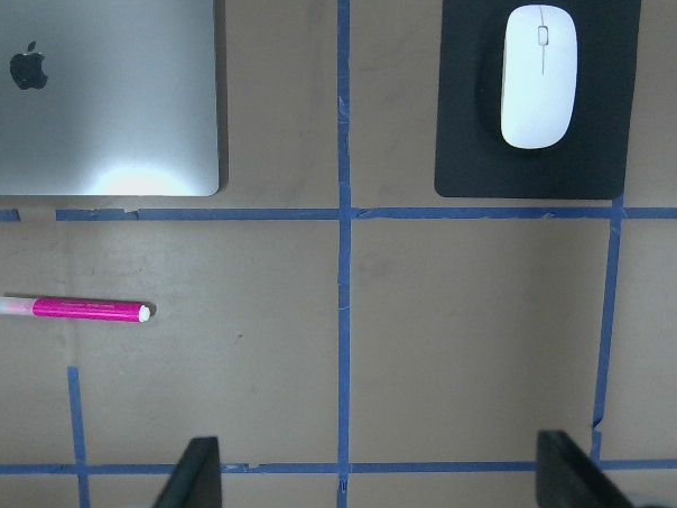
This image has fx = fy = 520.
- In this image, is the surface at (512, 436) over 110 centimetres away from the camera?
- no
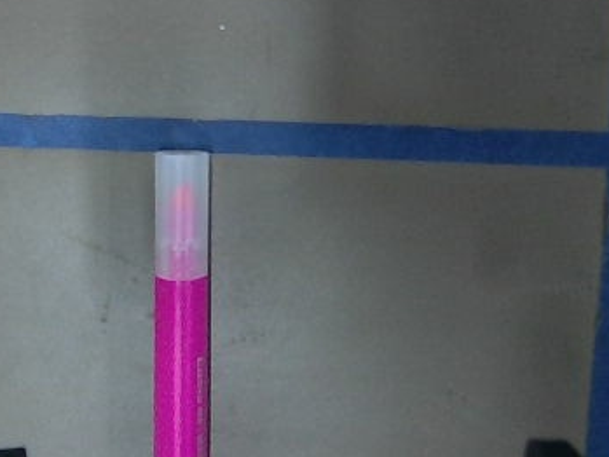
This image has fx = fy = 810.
- In this image, is the surface at (143, 72) over 50 centimetres away from the camera?
- no
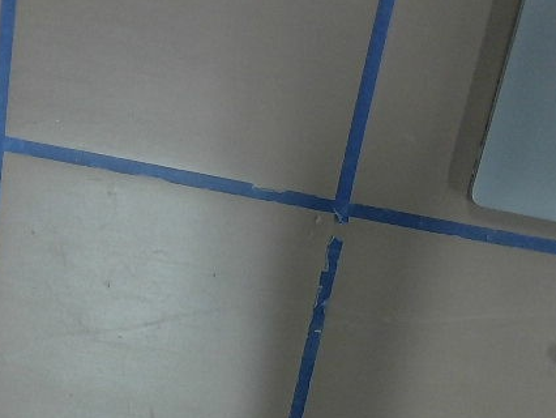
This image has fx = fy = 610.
- In this image, is the surface at (172, 119) over 70 centimetres away from the camera?
- no
